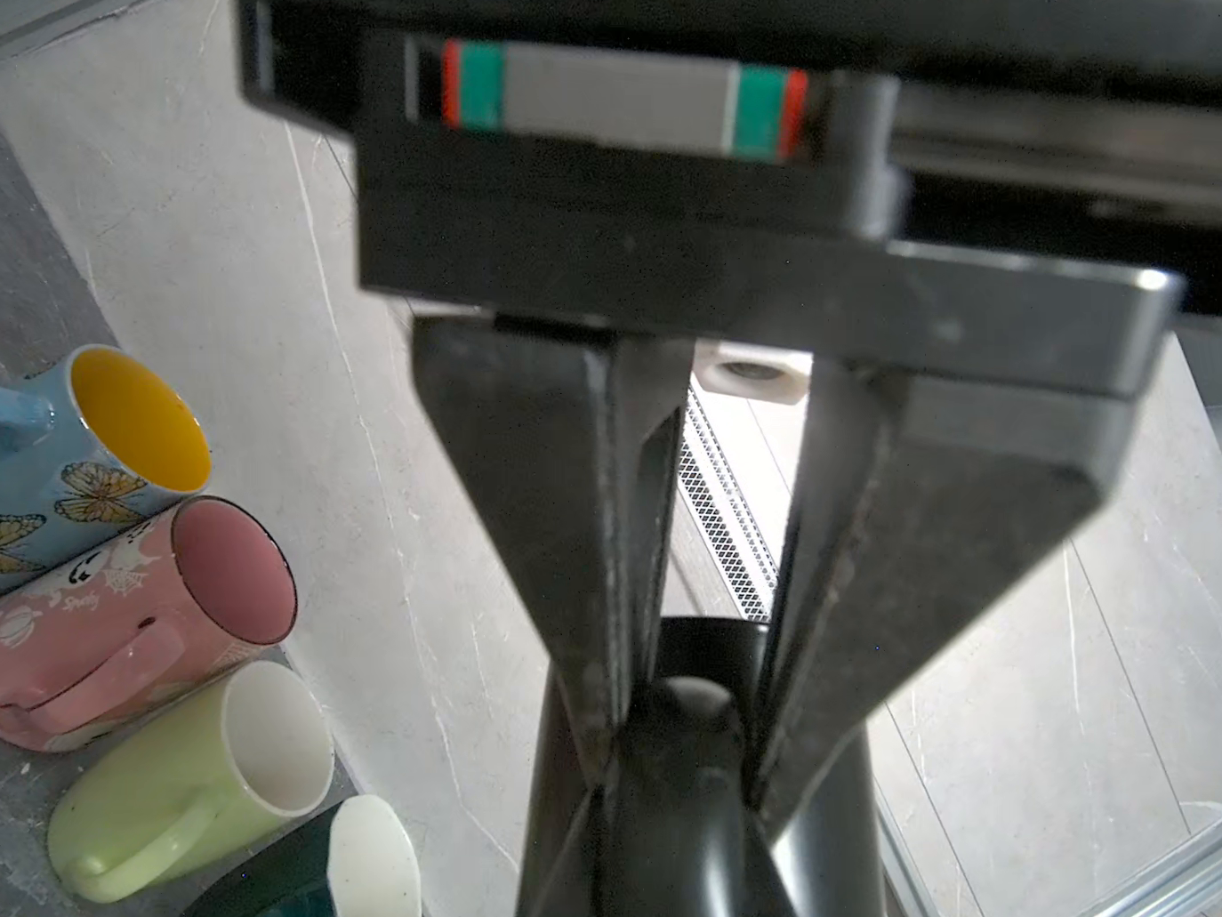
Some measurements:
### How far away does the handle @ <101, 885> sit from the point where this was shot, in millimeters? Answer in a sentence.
In camera coordinates, the handle @ <101, 885> has a depth of 264 millimeters.

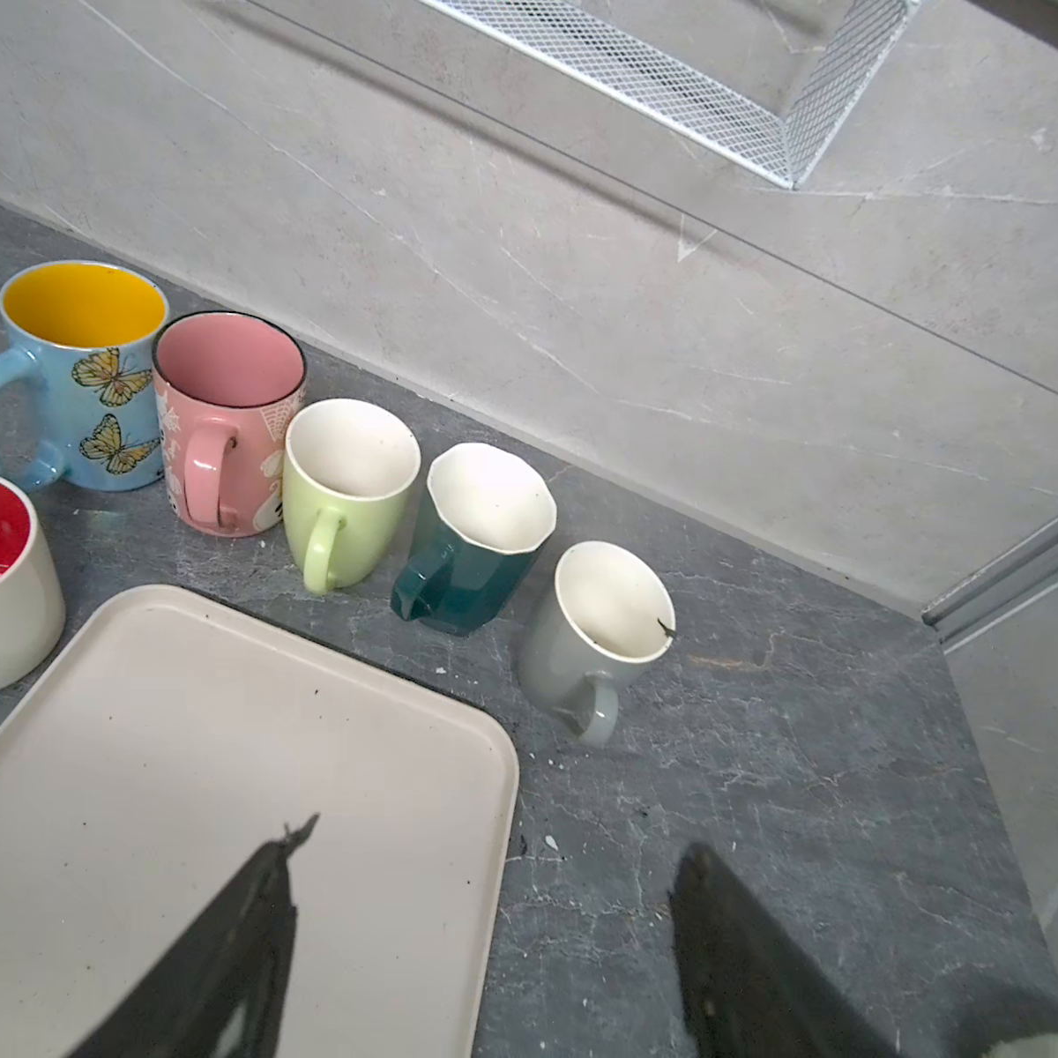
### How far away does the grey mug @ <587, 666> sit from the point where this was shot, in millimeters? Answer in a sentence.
In camera coordinates, the grey mug @ <587, 666> has a depth of 349 millimeters.

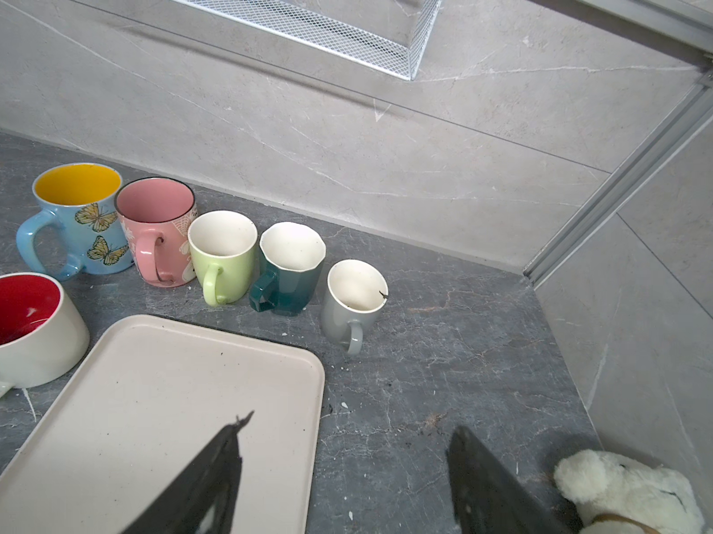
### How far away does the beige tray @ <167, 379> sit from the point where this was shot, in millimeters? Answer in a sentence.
In camera coordinates, the beige tray @ <167, 379> has a depth of 352 millimeters.

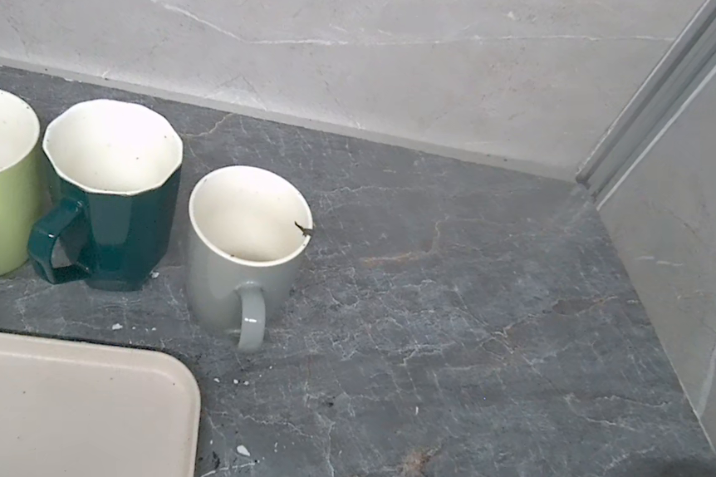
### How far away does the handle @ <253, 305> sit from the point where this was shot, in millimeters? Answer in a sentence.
In camera coordinates, the handle @ <253, 305> has a depth of 335 millimeters.

